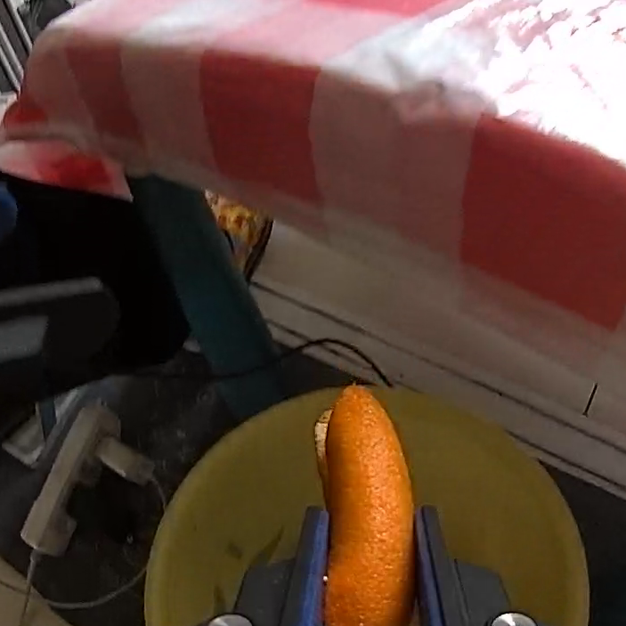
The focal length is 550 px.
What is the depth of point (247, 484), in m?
0.307
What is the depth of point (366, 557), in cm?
10.5
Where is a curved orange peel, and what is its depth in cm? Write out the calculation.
Position in the image: (369, 535)
Edge pixels: (329, 532), (413, 530)
Size in the image = sqrt((413 - 329)^2 + (532 - 530)^2) = 84 px
Physical size ≈ 1.7 cm
Depth = focal length * physical size / size in the image = 550 * 1.7 / 84 = 11.1 cm
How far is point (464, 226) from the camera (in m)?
0.157
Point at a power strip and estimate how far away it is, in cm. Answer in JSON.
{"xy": [64, 483], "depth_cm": 48.3}
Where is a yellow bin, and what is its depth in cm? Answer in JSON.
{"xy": [540, 552], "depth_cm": 26.3}
